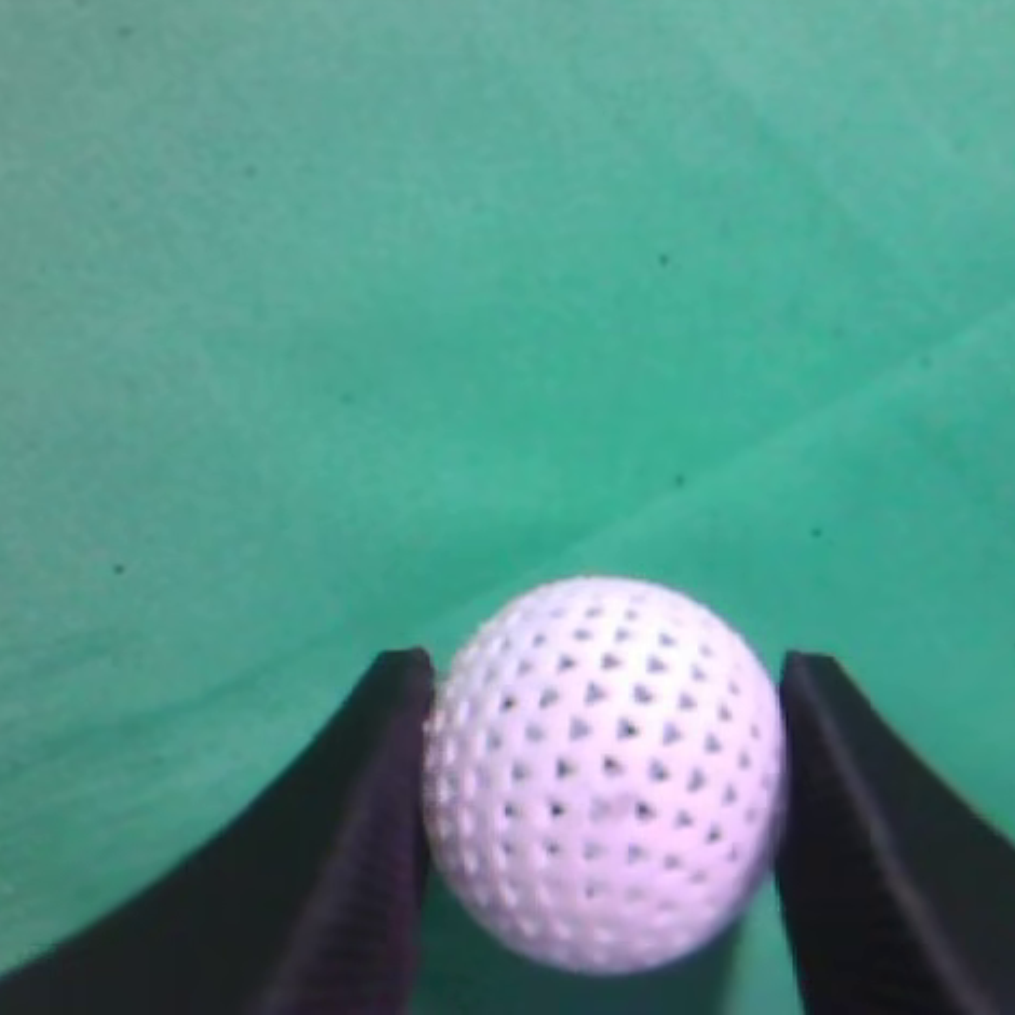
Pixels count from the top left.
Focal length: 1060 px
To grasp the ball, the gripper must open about 0.035 m.
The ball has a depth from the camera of 0.097 m.
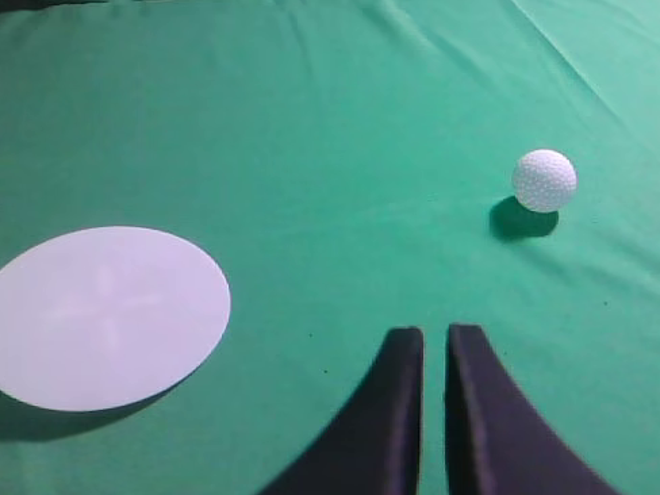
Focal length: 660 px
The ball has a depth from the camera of 0.396 m.
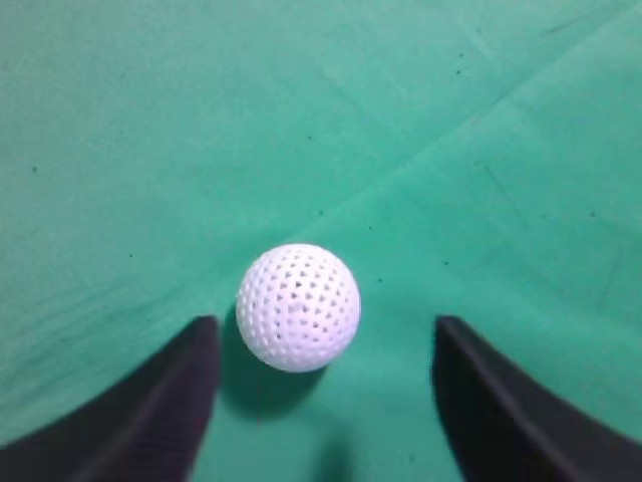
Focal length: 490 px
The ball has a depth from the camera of 0.141 m.
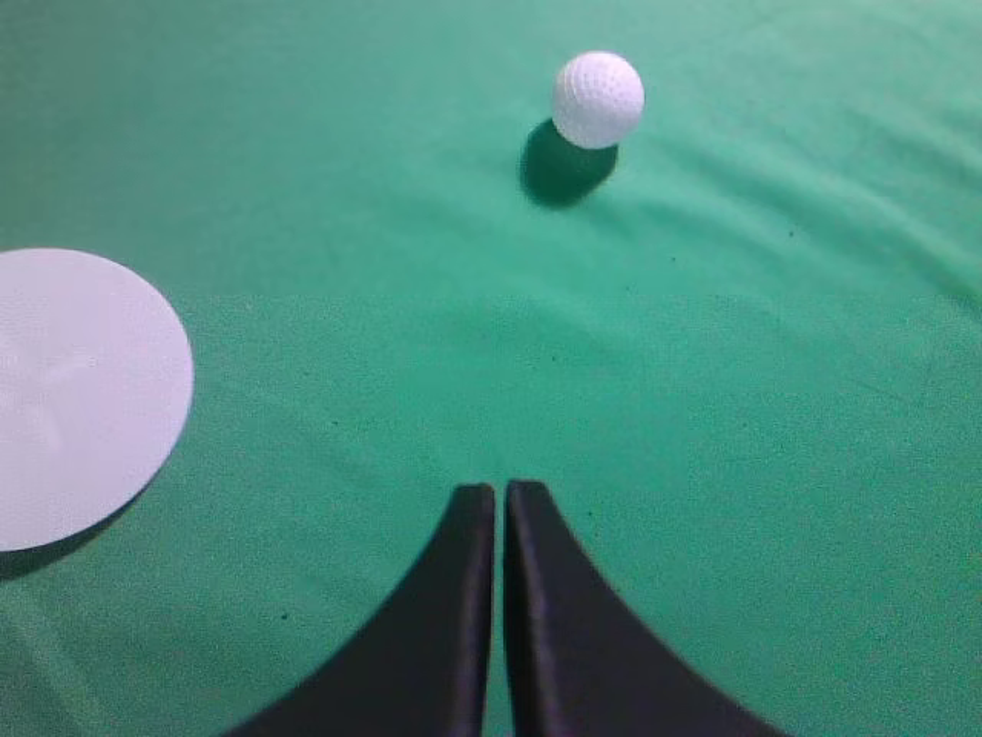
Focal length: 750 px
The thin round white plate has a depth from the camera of 0.296 m.
